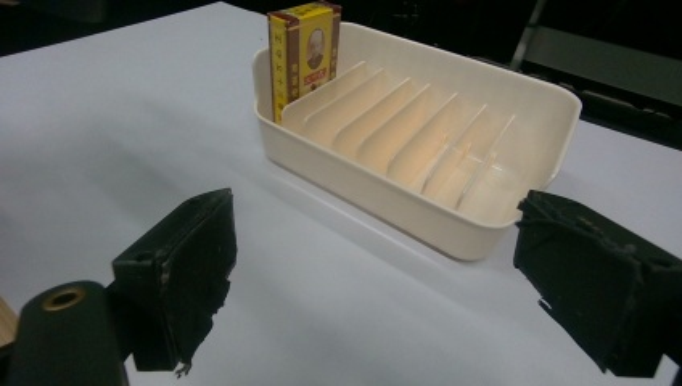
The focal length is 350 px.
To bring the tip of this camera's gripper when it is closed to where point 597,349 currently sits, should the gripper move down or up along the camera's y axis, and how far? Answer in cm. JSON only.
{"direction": "down", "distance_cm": 2.4}

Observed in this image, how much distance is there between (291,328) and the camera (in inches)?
8.44

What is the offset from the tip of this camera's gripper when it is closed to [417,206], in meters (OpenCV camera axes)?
(0.044, 0.003, 0.129)

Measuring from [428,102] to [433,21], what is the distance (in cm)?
186.2

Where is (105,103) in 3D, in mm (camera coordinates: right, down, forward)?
(-259, -98, 382)

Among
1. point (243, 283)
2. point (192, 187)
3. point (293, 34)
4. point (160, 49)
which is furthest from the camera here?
point (160, 49)

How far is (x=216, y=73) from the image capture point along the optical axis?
447 millimetres

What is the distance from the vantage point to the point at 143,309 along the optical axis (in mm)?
62

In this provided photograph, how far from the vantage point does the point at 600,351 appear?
6.7 cm

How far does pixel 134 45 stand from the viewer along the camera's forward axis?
1.614 feet

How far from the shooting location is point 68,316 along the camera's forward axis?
5.5 cm

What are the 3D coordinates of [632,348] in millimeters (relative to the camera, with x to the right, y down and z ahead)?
(52, 28, 62)

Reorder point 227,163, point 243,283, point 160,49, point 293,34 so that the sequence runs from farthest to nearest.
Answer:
point 160,49 > point 227,163 > point 293,34 > point 243,283

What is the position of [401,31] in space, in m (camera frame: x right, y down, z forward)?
(0.308, -0.817, 1.765)

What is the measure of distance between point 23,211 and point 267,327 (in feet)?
0.712

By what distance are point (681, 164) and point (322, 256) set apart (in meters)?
0.399

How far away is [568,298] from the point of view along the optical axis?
0.074 m

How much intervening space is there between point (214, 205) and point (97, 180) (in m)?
0.279

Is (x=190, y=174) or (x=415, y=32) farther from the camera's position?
(x=415, y=32)

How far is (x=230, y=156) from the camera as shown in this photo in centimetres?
33.0

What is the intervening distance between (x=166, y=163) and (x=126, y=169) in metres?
0.033

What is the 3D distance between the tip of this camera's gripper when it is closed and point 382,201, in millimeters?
151

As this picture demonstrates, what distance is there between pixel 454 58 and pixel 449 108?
4.3 centimetres

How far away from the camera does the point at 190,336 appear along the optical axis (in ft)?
0.231

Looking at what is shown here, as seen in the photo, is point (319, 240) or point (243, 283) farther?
point (319, 240)

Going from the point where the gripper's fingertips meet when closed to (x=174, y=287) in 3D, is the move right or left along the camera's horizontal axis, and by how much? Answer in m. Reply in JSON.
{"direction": "left", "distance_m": 0.039}
